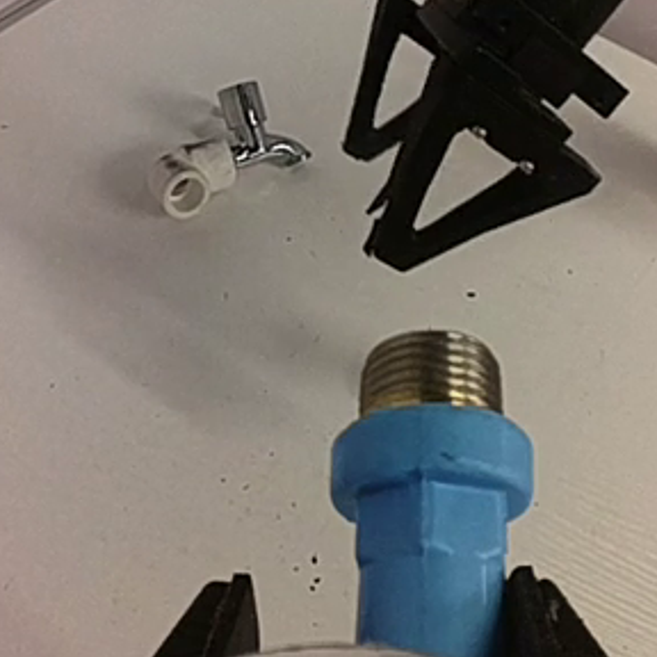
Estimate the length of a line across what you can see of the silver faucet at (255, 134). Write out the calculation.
Physical size ~ 6.7 cm
Opposite edges: (221, 90), (278, 164)
Size in the image = sqrt((278 - 221)**2 + (164 - 90)**2) = 93 px
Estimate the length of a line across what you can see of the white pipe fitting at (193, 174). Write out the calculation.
Physical size ~ 3.9 cm
Opposite edges: (180, 148), (207, 202)
Size in the image = sqrt((207 - 180)**2 + (202 - 148)**2) = 60 px
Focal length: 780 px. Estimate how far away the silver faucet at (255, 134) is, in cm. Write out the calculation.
Distance from the camera = focal length * physical size / size in the image = 780 * 6.7 / 93 = 56.2 cm
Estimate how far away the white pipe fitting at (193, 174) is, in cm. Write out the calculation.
Distance from the camera = focal length * physical size / size in the image = 780 * 3.9 / 60 = 50.7 cm
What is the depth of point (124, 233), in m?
0.49
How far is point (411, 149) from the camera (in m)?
0.25
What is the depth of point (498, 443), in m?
0.09
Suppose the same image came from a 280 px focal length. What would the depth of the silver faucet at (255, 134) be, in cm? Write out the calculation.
Distance from the camera = focal length * physical size / size in the image = 280 * 6.7 / 93 = 20.2 cm
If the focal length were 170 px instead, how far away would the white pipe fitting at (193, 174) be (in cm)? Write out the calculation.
Distance from the camera = focal length * physical size / size in the image = 170 * 3.9 / 60 = 11.1 cm
